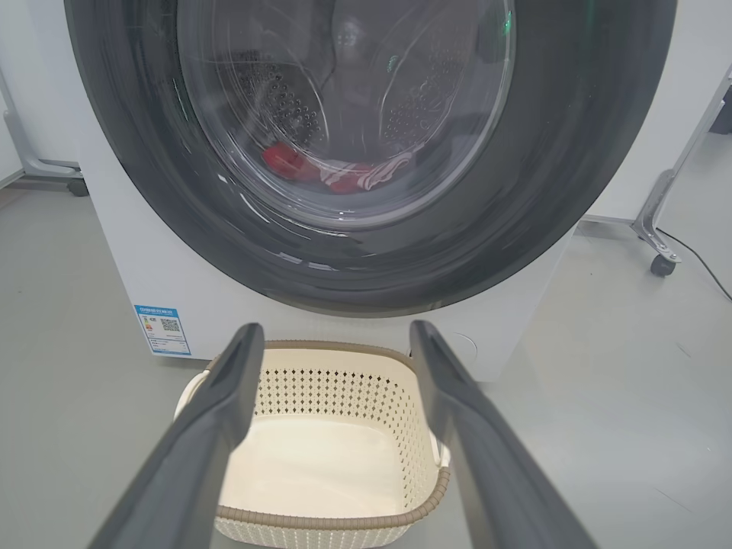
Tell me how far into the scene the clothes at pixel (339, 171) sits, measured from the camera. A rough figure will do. The depth is 0.48 m.
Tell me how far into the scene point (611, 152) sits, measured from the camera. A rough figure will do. The depth is 0.31 m.
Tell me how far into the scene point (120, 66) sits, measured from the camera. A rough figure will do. The depth is 0.33 m.
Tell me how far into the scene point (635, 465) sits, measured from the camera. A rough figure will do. The depth is 0.57 m.
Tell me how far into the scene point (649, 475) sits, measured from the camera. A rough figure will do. The depth is 0.56 m.
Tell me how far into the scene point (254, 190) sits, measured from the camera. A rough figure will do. The depth is 0.42 m.
